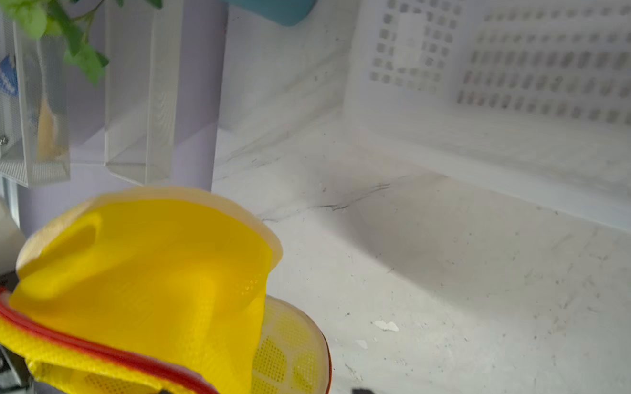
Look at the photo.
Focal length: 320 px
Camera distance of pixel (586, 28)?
11.2in
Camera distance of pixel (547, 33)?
11.7in
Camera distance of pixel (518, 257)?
12.3in
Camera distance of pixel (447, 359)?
13.9in
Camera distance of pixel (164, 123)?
20.9in
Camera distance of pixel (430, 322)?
14.4in
